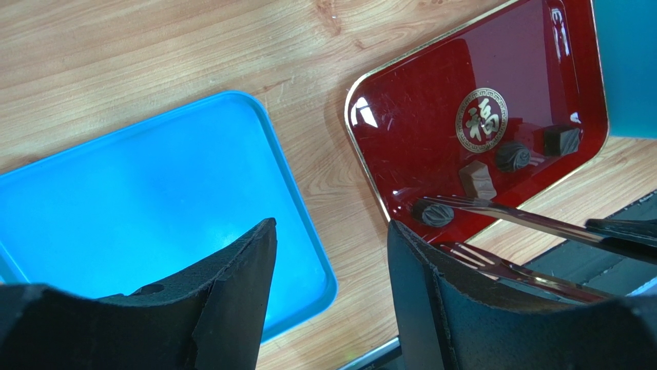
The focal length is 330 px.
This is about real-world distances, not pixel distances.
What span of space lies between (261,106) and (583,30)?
0.294m

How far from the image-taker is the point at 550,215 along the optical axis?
0.346 metres

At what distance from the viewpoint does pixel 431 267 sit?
0.298ft

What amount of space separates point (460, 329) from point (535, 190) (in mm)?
305

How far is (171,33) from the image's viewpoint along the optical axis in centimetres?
20.9

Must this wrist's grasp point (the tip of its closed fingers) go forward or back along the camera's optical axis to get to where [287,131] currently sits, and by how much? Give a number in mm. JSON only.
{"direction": "forward", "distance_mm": 96}

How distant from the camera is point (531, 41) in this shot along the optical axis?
28.8cm

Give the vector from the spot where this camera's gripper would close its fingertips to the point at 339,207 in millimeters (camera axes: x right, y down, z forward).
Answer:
(6, -3, 121)

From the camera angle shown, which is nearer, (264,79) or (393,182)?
(264,79)

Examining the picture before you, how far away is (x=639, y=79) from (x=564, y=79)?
0.190 ft

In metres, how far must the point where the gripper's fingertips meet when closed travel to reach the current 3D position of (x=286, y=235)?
0.117

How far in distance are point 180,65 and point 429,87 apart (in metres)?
0.185

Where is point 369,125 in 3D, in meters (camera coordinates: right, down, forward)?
(0.028, -0.049, 0.260)

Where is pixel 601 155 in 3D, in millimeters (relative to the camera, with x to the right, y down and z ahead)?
(285, -35, 350)

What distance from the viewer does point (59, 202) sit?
20.9 cm

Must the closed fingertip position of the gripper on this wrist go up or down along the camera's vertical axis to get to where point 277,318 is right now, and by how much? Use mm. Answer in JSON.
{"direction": "down", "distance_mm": 88}

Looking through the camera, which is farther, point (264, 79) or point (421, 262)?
point (264, 79)

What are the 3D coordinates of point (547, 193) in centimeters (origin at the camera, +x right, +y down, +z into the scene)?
(21.9, 0.6, 33.8)

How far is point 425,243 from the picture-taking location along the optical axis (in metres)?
0.113

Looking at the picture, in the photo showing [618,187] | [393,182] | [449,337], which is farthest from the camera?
[618,187]

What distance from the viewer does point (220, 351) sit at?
0.251 feet

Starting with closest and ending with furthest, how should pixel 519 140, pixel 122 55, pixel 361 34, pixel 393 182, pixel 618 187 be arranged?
pixel 122 55, pixel 361 34, pixel 393 182, pixel 519 140, pixel 618 187

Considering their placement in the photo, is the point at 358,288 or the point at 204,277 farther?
the point at 358,288

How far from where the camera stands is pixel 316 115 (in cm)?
24.9

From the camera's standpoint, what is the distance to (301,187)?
257mm

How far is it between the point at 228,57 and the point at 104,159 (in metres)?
0.103

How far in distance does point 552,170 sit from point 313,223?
0.790 feet
